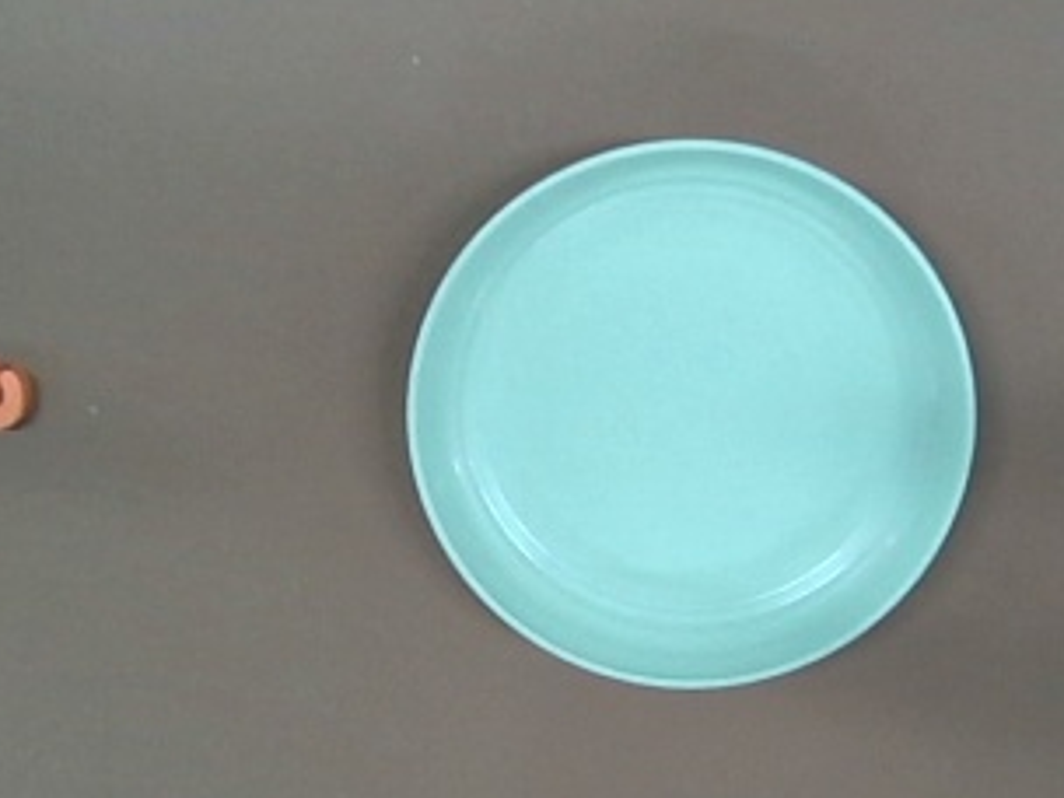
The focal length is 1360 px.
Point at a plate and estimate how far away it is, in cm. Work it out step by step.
Position in the image: (691, 383)
Edge pixels: (495, 610), (888, 217)
Span in the image = √((888 - 495)² + (610 - 217)²) = 556 px
Physical span ≈ 20.3 cm
Depth = focal length × physical span / span in the image = 1360 × 20.3 / 556 = 49.7 cm
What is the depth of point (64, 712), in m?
0.54
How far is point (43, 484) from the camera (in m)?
0.52
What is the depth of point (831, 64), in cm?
46.6
